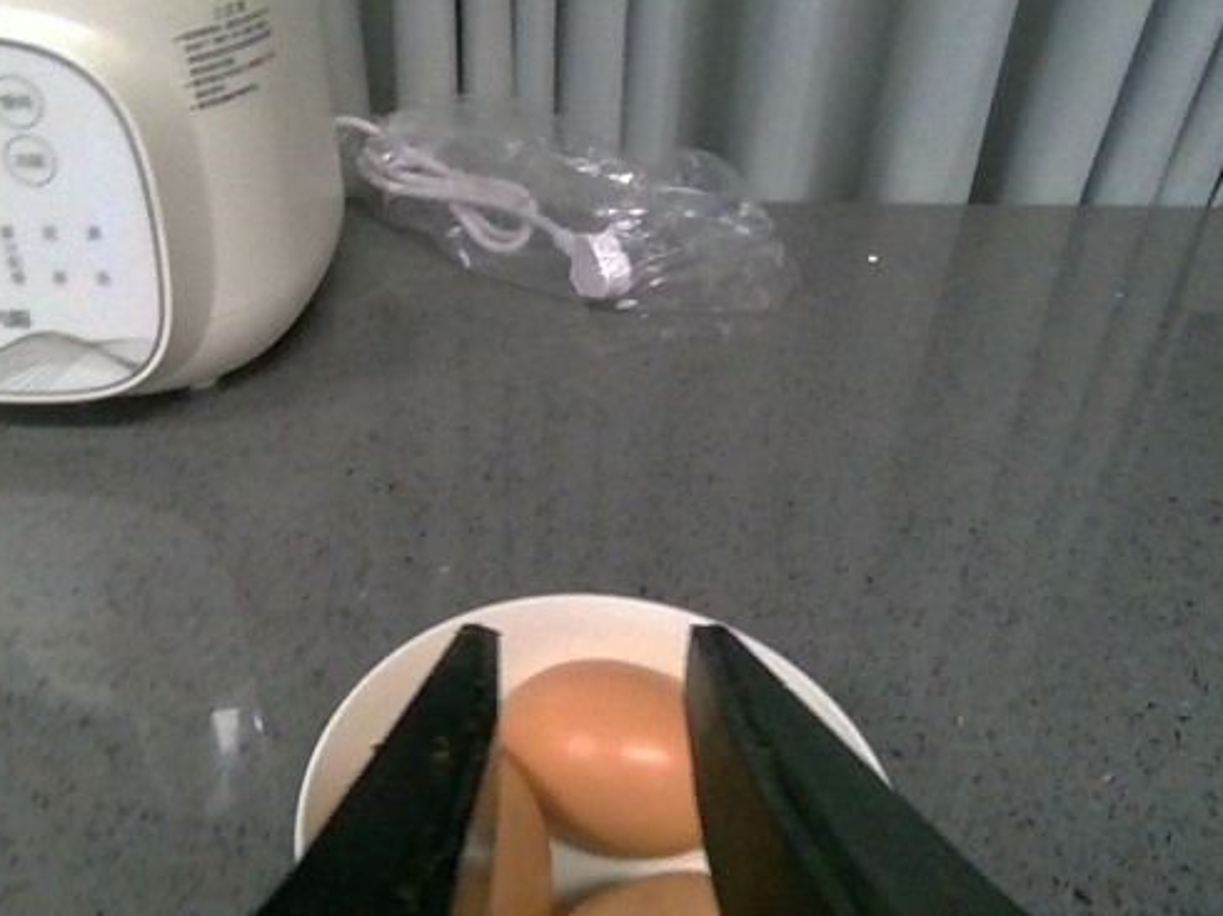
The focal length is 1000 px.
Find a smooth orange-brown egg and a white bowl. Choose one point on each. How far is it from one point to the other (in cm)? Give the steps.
Smooth orange-brown egg: pixel (597, 727), depth ≈ 21.5 cm
White bowl: pixel (547, 630), depth ≈ 23.7 cm
Gap in the image plane ≈ 1.9 cm
Depth gap = 23.7 - 21.5 = 2.2 cm
Total distance = sqrt(gap in the image plane^2 + depth gap^2) = sqrt(1.9^2 + 2.2^2) = 2.9 cm
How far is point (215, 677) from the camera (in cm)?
28.4
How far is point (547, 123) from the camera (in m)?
0.566
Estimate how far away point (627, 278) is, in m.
0.476
